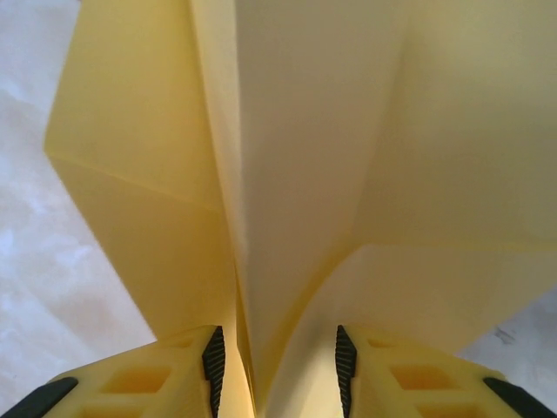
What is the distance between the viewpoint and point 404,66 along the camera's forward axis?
0.09 m

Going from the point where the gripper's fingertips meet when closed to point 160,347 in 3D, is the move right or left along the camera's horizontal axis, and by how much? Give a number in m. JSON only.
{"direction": "left", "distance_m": 0.027}

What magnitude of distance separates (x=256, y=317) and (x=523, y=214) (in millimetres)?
82

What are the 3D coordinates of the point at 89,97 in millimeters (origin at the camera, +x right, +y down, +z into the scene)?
(-57, -35, 102)

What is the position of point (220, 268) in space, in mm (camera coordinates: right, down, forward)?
(-18, 18, 109)

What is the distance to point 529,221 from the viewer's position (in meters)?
0.09

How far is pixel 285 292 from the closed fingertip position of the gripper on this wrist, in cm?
1.7

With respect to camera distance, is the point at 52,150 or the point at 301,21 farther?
the point at 52,150

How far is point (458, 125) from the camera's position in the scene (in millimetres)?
87

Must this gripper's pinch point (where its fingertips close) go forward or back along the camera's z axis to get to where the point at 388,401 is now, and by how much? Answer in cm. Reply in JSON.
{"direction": "back", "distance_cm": 3.6}

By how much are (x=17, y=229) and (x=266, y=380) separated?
10.2 cm

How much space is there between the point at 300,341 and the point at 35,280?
9.9 centimetres

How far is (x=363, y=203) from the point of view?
96 mm

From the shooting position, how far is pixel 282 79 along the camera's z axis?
0.302ft

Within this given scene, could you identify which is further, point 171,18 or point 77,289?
point 77,289

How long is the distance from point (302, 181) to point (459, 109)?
0.146 feet

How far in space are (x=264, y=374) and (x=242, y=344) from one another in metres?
0.01

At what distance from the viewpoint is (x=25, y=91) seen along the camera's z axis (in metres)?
0.11

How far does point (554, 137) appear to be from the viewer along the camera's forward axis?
0.271 feet

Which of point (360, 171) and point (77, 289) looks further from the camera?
point (77, 289)

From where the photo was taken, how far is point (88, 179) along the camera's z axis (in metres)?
0.11

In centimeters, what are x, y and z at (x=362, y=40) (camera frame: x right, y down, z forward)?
(2.1, -4.4, 8.6)

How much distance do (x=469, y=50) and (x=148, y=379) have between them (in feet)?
0.34

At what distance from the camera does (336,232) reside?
0.10 meters

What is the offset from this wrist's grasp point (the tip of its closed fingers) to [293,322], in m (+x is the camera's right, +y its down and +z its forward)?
(0.004, 0.000, 0.015)

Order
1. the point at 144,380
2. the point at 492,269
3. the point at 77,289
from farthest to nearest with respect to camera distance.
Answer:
the point at 77,289 > the point at 492,269 > the point at 144,380

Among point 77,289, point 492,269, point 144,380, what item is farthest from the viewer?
point 77,289
